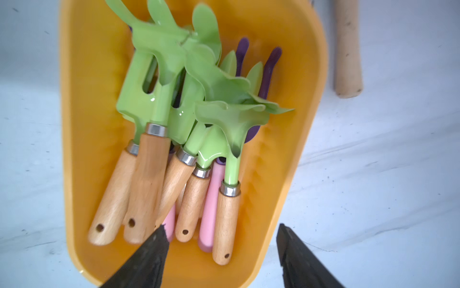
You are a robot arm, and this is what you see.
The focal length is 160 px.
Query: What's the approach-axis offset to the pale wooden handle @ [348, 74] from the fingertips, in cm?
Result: 10.1 centimeters in the pointing direction.
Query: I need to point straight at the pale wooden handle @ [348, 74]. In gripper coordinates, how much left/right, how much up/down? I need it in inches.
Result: Shift 4.5 inches right and 2.9 inches up.
